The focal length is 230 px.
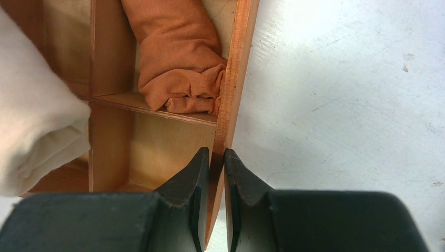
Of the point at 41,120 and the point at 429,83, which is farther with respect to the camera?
the point at 429,83

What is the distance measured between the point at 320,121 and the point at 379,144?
0.04 meters

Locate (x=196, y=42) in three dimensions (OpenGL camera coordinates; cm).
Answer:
(-1.4, 4.9, -13.3)

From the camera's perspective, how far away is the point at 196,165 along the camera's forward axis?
0.11m

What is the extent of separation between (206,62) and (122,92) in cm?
7.3

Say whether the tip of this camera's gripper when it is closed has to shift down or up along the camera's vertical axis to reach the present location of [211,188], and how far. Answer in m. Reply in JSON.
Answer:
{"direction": "down", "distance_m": 0.019}

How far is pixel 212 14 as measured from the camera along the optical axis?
156mm

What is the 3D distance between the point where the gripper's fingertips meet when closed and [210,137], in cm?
3.2

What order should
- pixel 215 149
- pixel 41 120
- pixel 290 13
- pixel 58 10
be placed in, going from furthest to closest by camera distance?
pixel 58 10
pixel 290 13
pixel 215 149
pixel 41 120

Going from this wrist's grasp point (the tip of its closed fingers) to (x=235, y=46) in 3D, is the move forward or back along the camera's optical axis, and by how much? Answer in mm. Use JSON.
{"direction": "back", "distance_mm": 34}

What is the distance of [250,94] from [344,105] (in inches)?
2.63

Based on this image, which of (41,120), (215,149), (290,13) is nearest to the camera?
(41,120)

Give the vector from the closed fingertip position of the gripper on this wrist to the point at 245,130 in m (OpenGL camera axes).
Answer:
(0.022, 0.015, -0.028)

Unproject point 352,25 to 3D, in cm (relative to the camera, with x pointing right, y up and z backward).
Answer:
(8.6, 6.6, -14.7)

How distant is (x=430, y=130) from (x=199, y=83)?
0.520ft

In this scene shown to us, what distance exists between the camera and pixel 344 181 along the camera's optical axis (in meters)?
0.17

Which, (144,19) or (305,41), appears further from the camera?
(305,41)

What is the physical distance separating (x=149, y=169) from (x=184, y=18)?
0.13m

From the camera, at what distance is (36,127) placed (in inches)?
3.74

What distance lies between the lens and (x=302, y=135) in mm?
170

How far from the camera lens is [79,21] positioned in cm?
17.8

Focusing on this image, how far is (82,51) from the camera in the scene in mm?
183

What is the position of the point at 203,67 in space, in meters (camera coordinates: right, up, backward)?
(-0.010, 0.034, -0.133)

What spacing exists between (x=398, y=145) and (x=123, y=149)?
0.21 metres

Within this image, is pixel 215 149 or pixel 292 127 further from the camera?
pixel 292 127

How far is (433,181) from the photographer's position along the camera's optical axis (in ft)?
0.52

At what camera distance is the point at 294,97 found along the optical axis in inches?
6.49
